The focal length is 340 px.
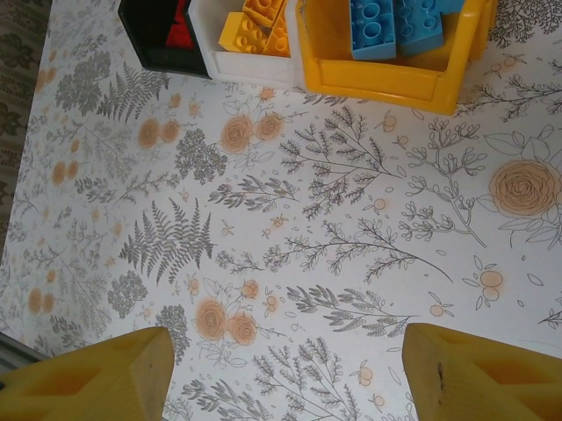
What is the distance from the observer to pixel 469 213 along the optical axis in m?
0.244

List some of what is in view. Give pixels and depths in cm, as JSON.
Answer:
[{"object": "floral table", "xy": [307, 245], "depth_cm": 30.5}, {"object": "orange-yellow bin", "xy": [378, 83], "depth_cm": 25.2}]

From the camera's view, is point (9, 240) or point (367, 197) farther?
point (9, 240)

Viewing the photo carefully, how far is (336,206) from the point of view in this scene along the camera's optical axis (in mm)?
296

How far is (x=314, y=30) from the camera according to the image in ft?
0.851

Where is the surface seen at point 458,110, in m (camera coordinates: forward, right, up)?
(0.257, 0.132, 0.076)

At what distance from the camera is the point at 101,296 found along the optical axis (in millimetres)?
444

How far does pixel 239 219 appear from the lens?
1.142 ft

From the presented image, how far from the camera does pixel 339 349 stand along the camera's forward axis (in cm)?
27.7

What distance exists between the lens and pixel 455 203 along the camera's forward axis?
24.9 cm

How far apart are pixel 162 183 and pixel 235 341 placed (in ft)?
0.677

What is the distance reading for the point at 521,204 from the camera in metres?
0.229

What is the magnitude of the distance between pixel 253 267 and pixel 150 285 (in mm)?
148

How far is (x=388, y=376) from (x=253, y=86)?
0.301 metres

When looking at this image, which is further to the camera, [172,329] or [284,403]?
[172,329]

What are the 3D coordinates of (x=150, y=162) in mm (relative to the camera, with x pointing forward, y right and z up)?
(432, -168, 60)

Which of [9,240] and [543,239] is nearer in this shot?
[543,239]

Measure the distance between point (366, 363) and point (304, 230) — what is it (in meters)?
0.120
